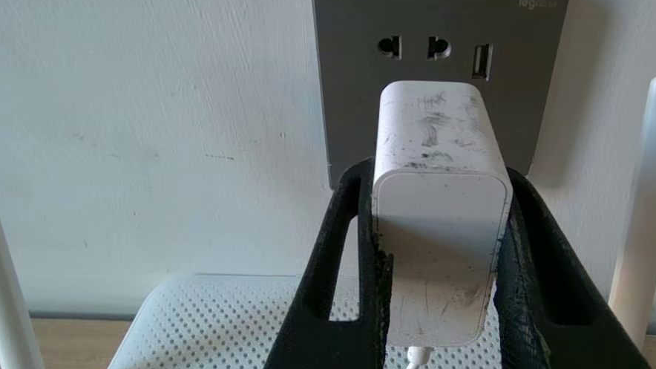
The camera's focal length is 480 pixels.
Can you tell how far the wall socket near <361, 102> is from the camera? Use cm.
About 19.7 centimeters.
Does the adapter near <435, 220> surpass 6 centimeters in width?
No.
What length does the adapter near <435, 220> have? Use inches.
About 2.7 inches.
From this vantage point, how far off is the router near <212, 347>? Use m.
About 0.240 meters.
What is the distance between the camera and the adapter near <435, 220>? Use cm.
About 10.2 centimeters.
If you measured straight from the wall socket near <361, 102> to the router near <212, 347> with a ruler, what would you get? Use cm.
About 14.4 centimeters.
